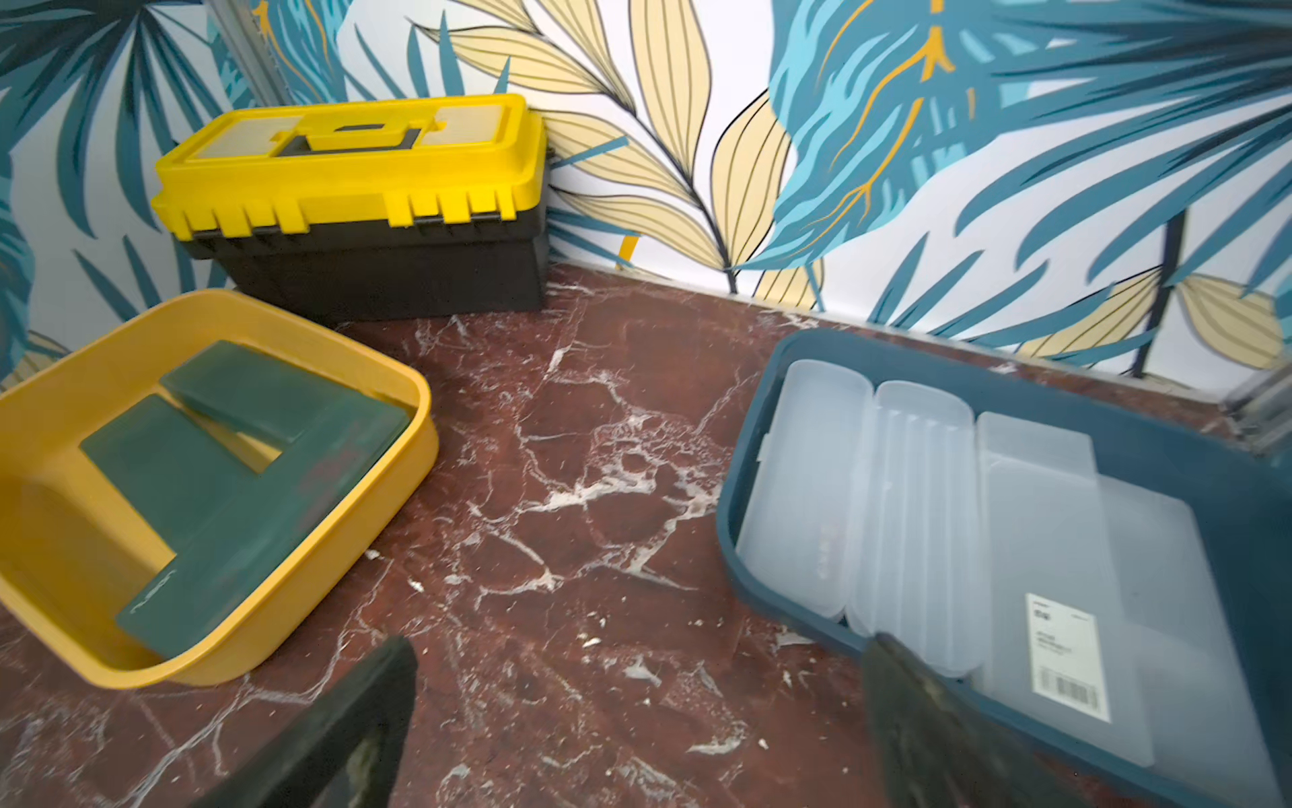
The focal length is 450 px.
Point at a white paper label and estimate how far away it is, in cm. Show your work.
Location: (1065, 658)
Opposite edges: (1031, 663), (1099, 653)
Span in pixels = √((1099 − 1031)² + (663 − 653)²) = 69 px
Actual span ≈ 3.8 cm
Distance from the camera = focal length × actual span / span in pixels = 450 × 3.8 / 69 = 24.8 cm
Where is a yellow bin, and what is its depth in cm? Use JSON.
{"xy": [105, 545], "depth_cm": 37.4}
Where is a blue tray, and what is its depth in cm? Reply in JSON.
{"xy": [1164, 458], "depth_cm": 34.1}
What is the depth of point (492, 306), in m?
0.542
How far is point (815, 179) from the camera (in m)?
0.482
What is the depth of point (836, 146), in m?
0.456
